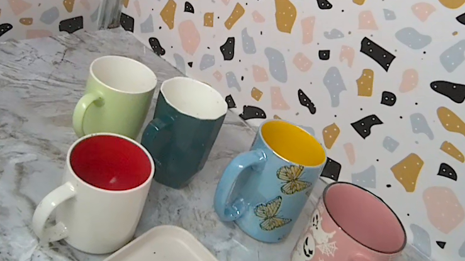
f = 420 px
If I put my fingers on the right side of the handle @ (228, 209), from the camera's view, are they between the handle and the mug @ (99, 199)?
No.

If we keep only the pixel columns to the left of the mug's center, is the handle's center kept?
No.

